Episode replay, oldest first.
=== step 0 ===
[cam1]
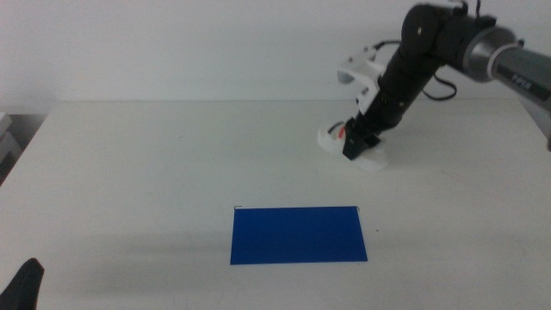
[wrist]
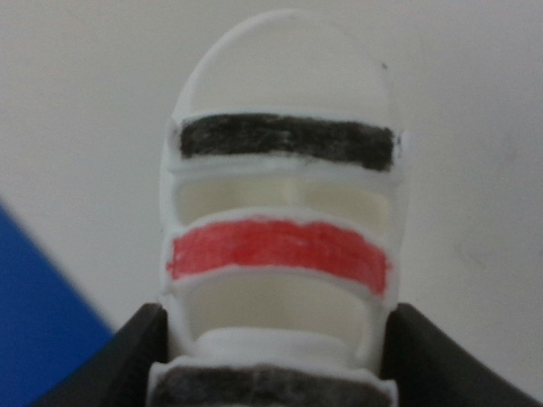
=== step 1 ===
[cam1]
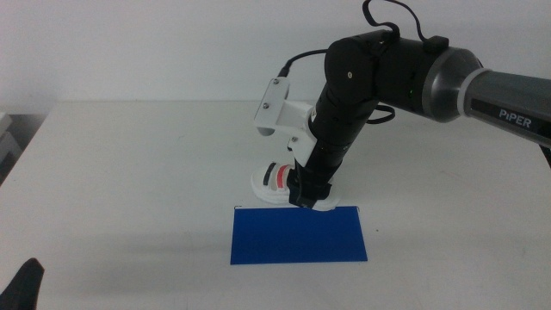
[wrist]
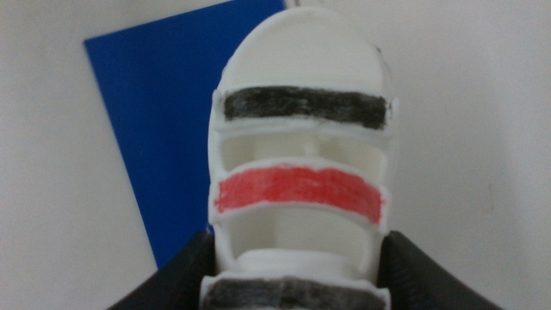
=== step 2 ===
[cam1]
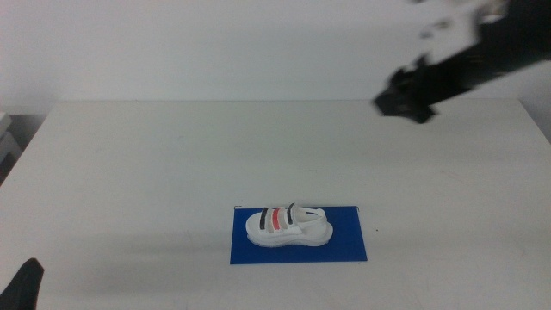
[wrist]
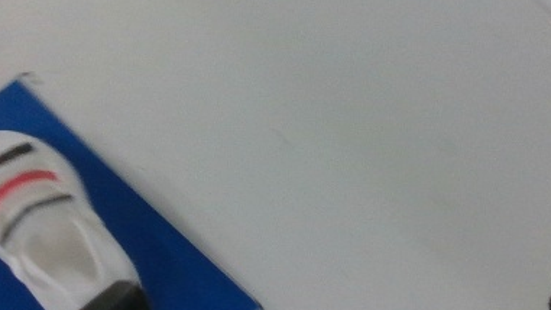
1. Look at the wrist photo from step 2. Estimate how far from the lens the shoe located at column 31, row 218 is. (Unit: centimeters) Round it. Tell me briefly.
33 cm from the camera.
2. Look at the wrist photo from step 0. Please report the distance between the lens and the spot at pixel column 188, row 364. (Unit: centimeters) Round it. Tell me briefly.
8 cm or so.
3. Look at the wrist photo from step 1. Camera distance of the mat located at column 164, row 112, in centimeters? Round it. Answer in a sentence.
I'd say 20 cm.
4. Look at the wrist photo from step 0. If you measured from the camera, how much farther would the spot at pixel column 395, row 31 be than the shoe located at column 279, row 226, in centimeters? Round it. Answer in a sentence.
Depth difference is 10 cm.
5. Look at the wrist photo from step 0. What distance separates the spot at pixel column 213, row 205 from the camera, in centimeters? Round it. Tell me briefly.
9 cm, roughly.
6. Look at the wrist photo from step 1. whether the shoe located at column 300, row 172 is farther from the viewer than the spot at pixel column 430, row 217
No
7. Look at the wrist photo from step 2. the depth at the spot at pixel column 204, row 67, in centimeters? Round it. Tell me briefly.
About 42 cm.
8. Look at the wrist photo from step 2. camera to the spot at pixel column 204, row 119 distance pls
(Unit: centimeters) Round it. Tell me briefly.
Close to 41 cm.
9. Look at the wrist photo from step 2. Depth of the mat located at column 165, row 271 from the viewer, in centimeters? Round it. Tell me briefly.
37 cm.
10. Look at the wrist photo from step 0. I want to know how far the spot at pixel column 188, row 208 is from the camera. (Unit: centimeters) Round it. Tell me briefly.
9 cm.
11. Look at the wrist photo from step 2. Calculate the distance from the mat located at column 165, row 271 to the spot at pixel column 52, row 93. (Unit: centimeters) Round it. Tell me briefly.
roughly 13 cm
